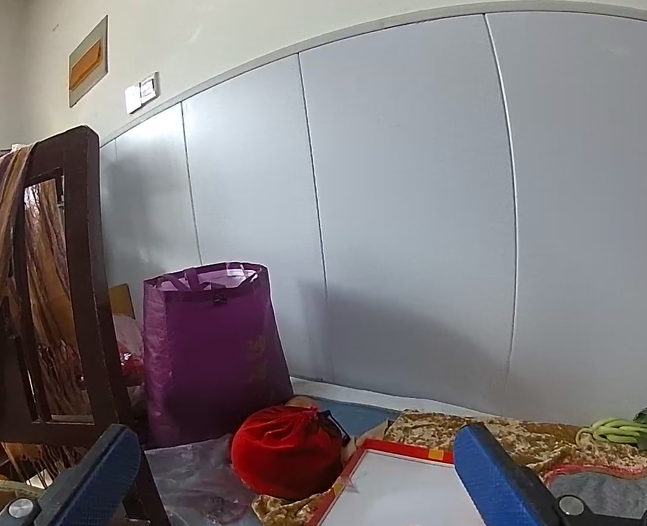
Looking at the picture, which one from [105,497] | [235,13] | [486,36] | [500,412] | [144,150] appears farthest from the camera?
[144,150]

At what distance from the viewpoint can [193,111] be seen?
902 mm

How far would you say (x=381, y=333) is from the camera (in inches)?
29.64

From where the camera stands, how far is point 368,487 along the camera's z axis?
0.487 meters

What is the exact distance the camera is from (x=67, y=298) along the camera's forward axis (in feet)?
1.358

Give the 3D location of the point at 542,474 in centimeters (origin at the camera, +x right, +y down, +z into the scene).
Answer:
(36.4, 31.9, 45.6)

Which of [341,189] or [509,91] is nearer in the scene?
[509,91]

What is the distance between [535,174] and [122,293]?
1.259m

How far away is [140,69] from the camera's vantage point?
100.5cm

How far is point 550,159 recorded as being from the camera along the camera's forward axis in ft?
1.725

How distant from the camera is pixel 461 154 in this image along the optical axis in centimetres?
60.7

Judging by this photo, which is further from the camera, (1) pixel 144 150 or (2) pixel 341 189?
(1) pixel 144 150

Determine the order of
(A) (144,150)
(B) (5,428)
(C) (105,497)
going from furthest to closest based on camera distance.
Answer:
(A) (144,150) > (B) (5,428) > (C) (105,497)

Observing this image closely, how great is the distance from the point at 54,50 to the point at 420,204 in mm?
2000

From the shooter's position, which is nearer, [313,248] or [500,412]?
[500,412]

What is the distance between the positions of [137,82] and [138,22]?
24.9 centimetres

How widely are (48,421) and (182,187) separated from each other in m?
0.751

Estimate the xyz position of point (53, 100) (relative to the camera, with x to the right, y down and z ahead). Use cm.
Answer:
(-131.7, -88.9, 139.8)

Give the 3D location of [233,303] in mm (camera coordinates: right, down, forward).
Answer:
(-134, 59, 544)

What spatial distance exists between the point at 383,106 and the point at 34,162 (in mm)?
579

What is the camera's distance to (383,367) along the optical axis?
76.3cm

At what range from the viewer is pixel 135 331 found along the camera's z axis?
79.1 centimetres

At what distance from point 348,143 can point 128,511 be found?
2.347 ft
